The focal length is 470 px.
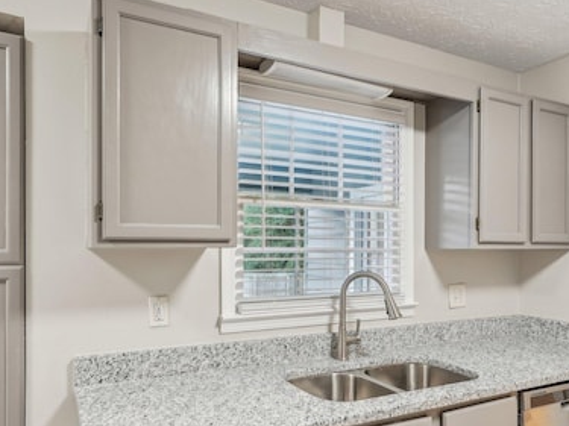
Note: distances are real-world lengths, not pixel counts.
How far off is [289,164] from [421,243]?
0.86 meters

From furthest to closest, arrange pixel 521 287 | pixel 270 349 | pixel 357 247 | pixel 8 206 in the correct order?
pixel 521 287, pixel 357 247, pixel 270 349, pixel 8 206

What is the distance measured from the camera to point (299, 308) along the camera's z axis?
2.15 m

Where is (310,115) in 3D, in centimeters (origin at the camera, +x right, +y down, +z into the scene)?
(12, -45, 225)

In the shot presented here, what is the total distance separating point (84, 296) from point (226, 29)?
1.09 meters

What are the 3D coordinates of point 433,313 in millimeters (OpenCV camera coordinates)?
(794, 540, 2496)

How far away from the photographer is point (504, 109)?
7.65 ft

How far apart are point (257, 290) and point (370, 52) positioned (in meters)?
1.28

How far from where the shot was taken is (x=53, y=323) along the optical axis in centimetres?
163

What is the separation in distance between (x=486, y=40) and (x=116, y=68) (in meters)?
1.86

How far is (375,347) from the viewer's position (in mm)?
2262

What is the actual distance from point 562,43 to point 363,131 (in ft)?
3.65

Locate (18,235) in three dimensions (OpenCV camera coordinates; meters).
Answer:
(-0.92, 0.08, 1.59)

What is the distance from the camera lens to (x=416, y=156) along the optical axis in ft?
8.22

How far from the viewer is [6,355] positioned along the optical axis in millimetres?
1547

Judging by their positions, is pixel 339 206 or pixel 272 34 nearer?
pixel 272 34

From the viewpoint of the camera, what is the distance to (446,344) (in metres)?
2.44

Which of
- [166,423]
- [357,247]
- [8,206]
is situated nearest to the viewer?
[166,423]

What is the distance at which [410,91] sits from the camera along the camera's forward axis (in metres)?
2.27

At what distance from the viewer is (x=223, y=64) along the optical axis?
1.67 meters

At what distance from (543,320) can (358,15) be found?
193 cm

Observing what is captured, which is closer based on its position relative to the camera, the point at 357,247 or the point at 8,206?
the point at 8,206

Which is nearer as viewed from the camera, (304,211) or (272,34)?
(272,34)
